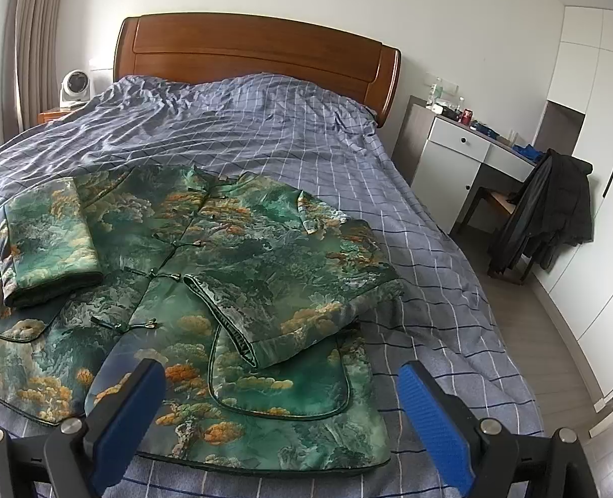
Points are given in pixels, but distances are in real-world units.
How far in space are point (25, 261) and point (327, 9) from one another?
2.03 meters

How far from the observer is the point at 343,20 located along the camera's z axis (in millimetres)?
1551

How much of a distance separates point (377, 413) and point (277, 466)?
115 mm

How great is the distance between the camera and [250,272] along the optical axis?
371 mm

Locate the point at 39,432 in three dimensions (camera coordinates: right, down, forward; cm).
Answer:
(-25.6, 17.5, 17.1)

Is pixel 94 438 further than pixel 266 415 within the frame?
No

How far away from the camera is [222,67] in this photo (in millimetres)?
1595

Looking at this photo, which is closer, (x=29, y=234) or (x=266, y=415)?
(x=266, y=415)

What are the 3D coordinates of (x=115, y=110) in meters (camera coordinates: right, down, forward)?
(-0.870, -0.674, 1.134)

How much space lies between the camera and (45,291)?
267mm

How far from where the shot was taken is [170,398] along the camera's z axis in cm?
22.3

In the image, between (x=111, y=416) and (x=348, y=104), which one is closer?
(x=111, y=416)

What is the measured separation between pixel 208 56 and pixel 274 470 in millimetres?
2004

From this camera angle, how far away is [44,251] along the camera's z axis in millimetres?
311

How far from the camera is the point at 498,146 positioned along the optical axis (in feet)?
5.10

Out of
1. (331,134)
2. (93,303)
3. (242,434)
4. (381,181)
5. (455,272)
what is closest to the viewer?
(242,434)

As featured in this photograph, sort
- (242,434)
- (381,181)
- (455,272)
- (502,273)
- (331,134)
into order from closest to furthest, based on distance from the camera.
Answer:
(242,434) → (455,272) → (381,181) → (331,134) → (502,273)

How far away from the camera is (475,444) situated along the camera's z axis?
64mm

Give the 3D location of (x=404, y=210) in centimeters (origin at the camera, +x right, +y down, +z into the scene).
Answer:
(25.2, -10.2, 76.6)

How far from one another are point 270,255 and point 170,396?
239mm

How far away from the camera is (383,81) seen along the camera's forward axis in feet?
5.55

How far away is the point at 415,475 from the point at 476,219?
2.33m

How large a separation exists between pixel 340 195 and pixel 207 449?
2.107ft
